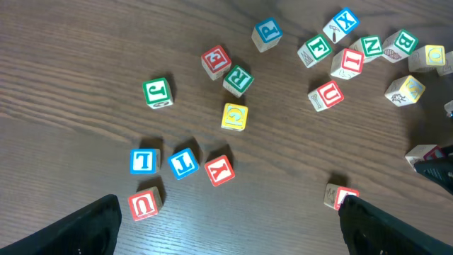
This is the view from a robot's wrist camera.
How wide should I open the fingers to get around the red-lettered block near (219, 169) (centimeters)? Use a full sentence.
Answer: The red-lettered block near (219, 169) has a width of 3.0 cm.
